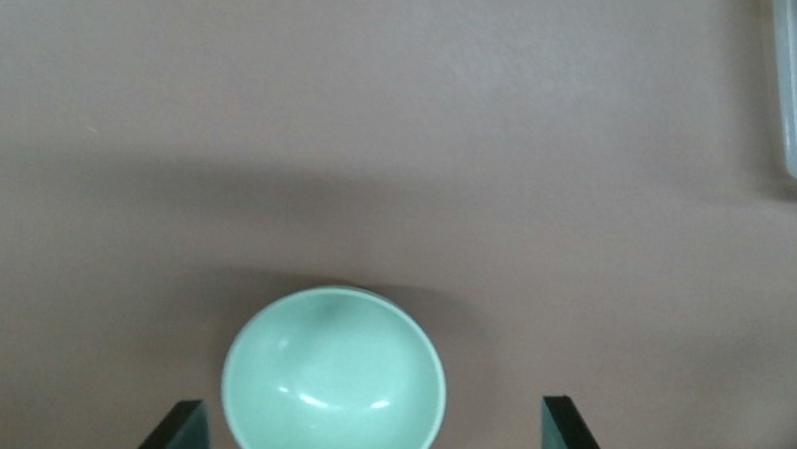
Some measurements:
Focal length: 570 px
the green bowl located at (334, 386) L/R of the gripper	Left.
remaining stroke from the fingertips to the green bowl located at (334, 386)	21.7 centimetres.
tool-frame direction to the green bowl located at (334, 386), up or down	Down.
